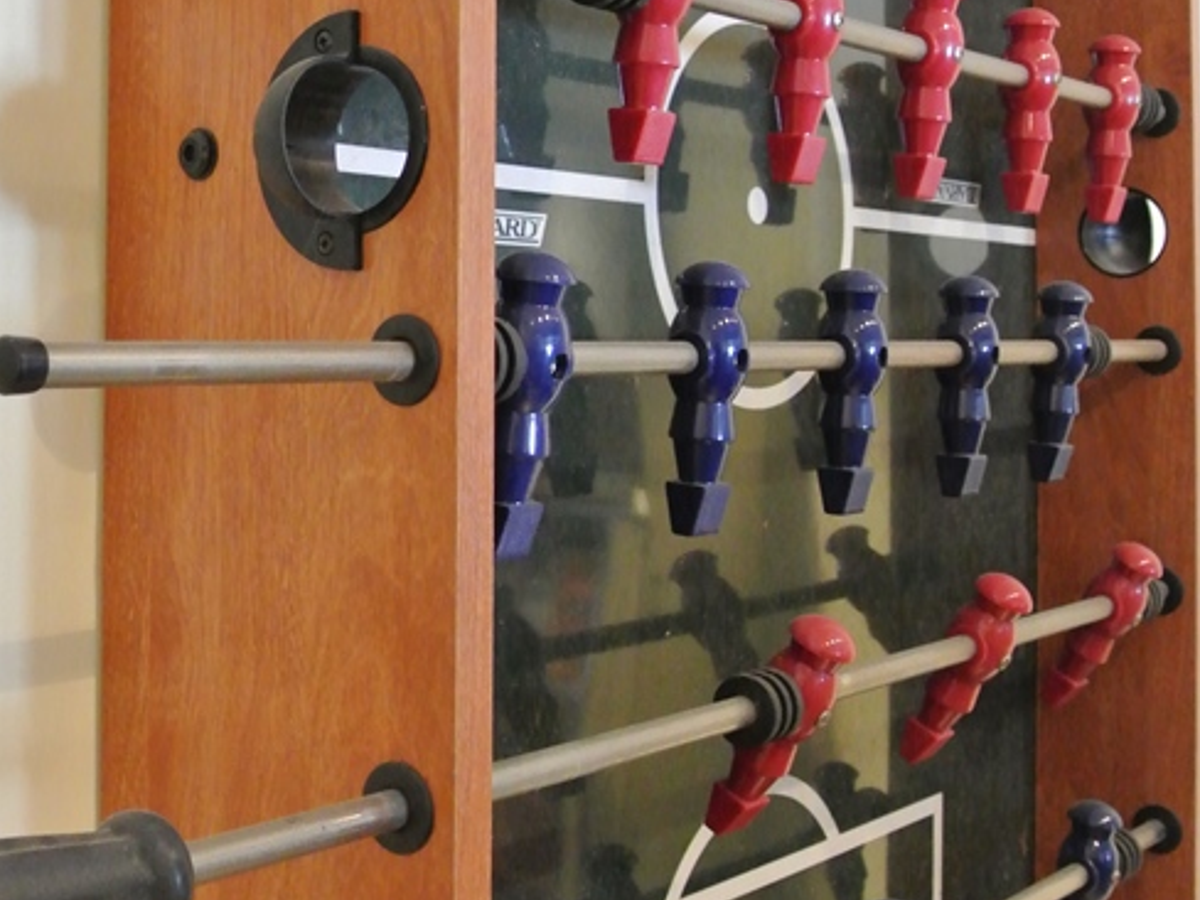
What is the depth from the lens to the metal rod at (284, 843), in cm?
58.0
